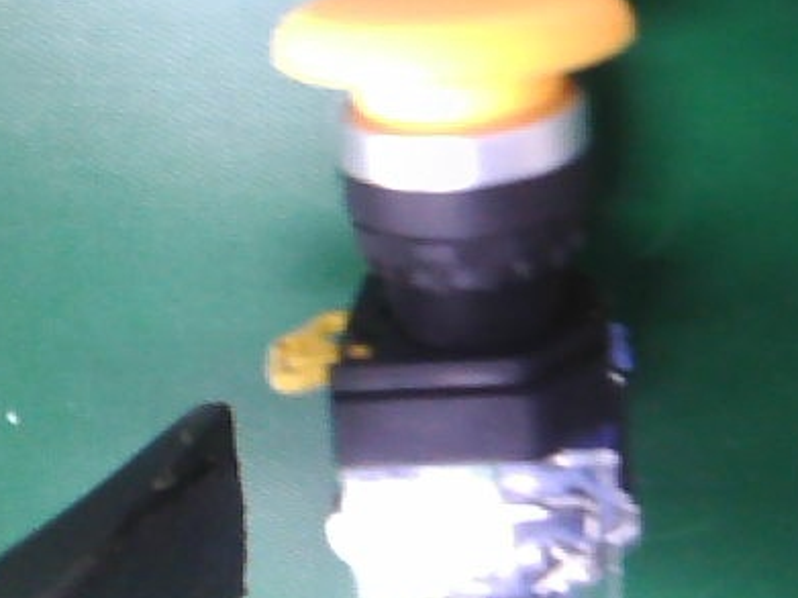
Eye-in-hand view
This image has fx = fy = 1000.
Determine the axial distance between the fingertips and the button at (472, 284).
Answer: 1.0 cm.
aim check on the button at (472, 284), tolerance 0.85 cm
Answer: No.
